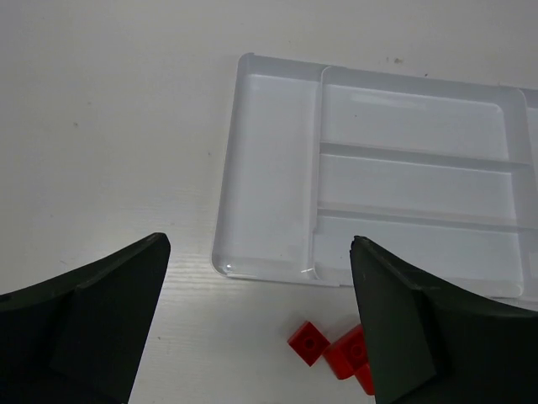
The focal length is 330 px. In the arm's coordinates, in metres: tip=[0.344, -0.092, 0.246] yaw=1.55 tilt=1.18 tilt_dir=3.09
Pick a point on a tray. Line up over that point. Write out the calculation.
Tray: pixel (415, 164)
Spot straight below the gripper: (245, 280)
Gap right in the image ≈ 0.212 m
Gap up in the image ≈ 0.146 m
Image right, in the arm's axes = (cos(yaw), sin(yaw)) = (cos(1.55), sin(1.55)) = (0.021, 1.000)
Image up, in the arm's axes = (-sin(yaw), cos(yaw)) = (-1.000, 0.021)
Move = gap right × image right + gap up × image up = 0.212 × (0.021, 1.000) + 0.146 × (-1.000, 0.021) = (-0.142, 0.215) m
Goal = tip + move = (0.344, -0.092) + (-0.142, 0.215) = (0.202, 0.123) m
Distance to move = √((-0.142)² + 0.215²) = 0.258 m
Lined up before the move (within 0.02 m)? 0.258 ≥ 0.02, so no
